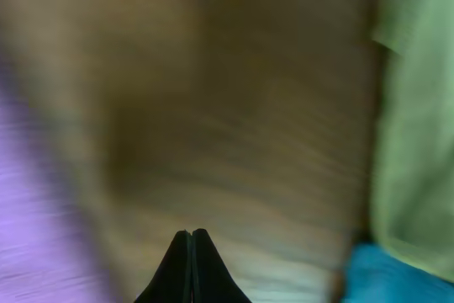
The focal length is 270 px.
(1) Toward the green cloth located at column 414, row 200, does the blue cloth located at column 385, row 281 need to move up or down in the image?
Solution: up
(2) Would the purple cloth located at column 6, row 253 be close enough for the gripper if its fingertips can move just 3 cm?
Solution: no
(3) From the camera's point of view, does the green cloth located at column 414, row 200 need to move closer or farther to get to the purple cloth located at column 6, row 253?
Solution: closer
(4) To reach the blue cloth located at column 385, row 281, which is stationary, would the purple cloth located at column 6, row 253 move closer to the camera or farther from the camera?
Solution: farther
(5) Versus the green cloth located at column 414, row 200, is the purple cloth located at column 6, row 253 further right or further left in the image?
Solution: left
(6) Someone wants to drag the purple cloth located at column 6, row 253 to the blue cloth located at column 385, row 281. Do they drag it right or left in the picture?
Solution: right
